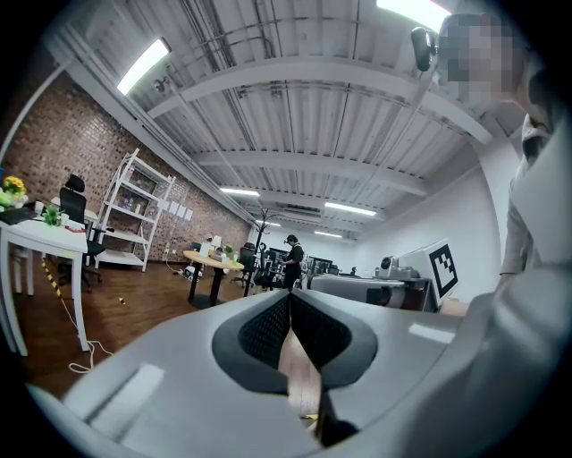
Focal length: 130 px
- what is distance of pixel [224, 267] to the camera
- 170.9 cm
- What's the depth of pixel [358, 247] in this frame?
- 502.2 cm
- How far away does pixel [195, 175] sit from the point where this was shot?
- 333.1 cm
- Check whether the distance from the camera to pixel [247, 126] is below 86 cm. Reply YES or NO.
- NO
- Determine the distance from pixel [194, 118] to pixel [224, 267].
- 226.4 cm
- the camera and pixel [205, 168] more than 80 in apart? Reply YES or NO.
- YES
